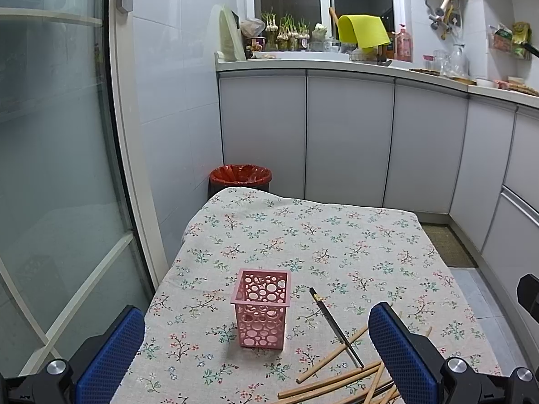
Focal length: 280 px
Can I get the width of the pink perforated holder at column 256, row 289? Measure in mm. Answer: 68 millimetres
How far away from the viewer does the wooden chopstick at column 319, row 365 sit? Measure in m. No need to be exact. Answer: 0.36 metres
